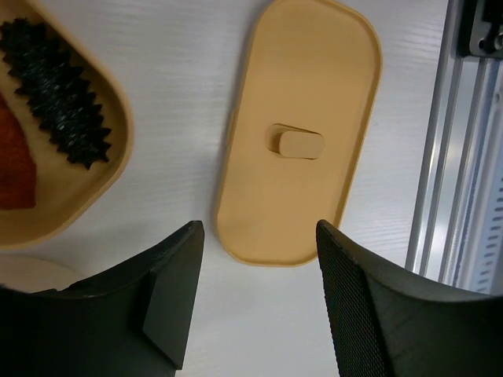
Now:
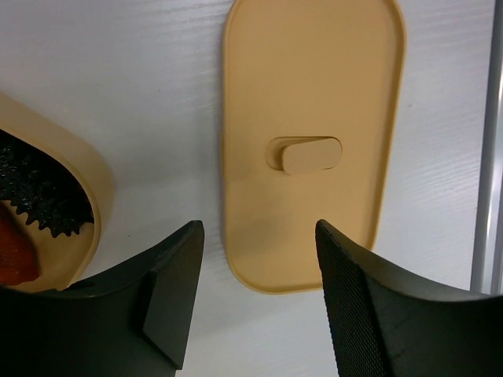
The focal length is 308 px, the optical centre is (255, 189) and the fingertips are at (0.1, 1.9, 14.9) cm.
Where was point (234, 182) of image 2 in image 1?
[235, 154]
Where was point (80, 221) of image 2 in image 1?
[96, 156]
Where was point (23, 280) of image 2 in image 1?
[20, 204]
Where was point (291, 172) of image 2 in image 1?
[285, 154]
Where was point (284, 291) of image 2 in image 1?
[263, 264]
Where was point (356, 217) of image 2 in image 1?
[326, 207]
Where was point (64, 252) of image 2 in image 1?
[66, 187]
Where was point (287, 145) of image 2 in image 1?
[283, 131]
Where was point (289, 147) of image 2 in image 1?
[286, 132]
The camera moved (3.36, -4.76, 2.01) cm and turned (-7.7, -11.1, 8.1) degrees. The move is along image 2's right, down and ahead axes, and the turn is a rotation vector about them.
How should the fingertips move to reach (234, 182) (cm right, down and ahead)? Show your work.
Match in image 1: (235, 154)
Lens distortion: small
With the camera's turn undone = (235, 154) rotated by (7.7, 11.1, -8.1) degrees = (287, 110)
Parallax in y = 110 - 182 = -72 px
Pixels from centre = 110 - 189 = -79 px
Depth = (focal length · move down - pixels from centre · move ahead) / parallax = (308 · (-4.76) - (-79) · 2.01) / (-72) = (-1466.08 - (-158.79)) / (-72) = -1307.29 / (-72) = 18.2 cm
Right of the camera = (x - centre x) · depth / focal length = (234 - 255) · 18.2 / 308 = -1.2 cm
Down from the camera = (y - centre y) · depth / focal length = (182 - 189) · 18.2 / 308 = -0.4 cm
From the fingertips = (right, down, depth) - fingertips = (-1.2, -0.4, 18.2) - (0.1, 1.9, 14.9) = (-1.3, -2.3, 3.3) cm
If I closed now, would that point be between the fingertips? no
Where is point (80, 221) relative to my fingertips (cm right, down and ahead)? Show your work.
Match in image 1: (96, 156)
Lens distortion: small
With the camera's turn undone = (96, 156) rotated by (7.7, 11.1, -8.1) degrees = (158, 135)
Parallax in y = 135 - 221 = -86 px
Pixels from centre = 135 - 189 = -54 px
Depth = (focal length · move down - pixels from centre · move ahead) / parallax = (308 · (-4.76) - (-54) · 2.01) / (-86) = (-1466.08 - (-108.54)) / (-86) = -1357.54 / (-86) = 15.8 cm
Right of the camera = (x - centre x) · depth / focal length = (80 - 255) · 15.8 / 308 = -9.0 cm
Down from the camera = (y - centre y) · depth / focal length = (221 - 189) · 15.8 / 308 = 1.6 cm
From the fingertips = (right, down, depth) - fingertips = (-9.0, 1.6, 15.8) - (0.1, 1.9, 14.9) = (-9.1, -0.3, 0.9) cm
If I closed now, would that point be between the fingertips? no
